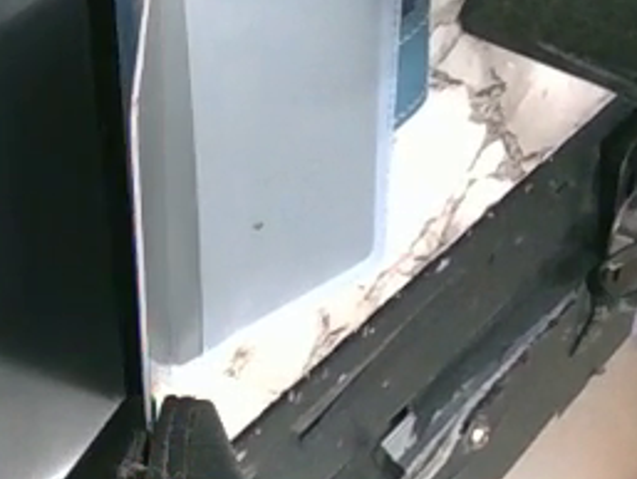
camera to the spot at pixel [58, 209] distance pls
(in cm) No need to be exact. Reply in plain English. -> Maybe 15 centimeters.
Tell me how far into the scene the spot at pixel [499, 358] sits, measured from the camera. (in cm) No need to be exact. Reply in plain English. -> 35 centimeters or so.
Distance of the spot at pixel [177, 289] from the lens, in cm? No need to be exact. Reply in plain English. -> 18 centimeters from the camera.
Let me know the depth of the spot at pixel [147, 443]. (in cm) No need to be exact. Reply in plain English. -> 12 centimeters from the camera.
Is the spot at pixel [459, 373] farther from the camera than the spot at pixel [385, 333]? -> yes
